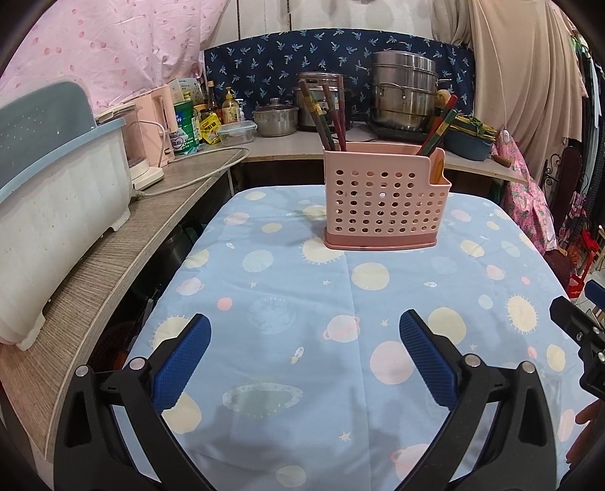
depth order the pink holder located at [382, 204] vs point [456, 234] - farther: Point [456, 234]
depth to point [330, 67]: 90 centimeters
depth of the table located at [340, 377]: 19 centimeters
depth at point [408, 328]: 10 centimeters
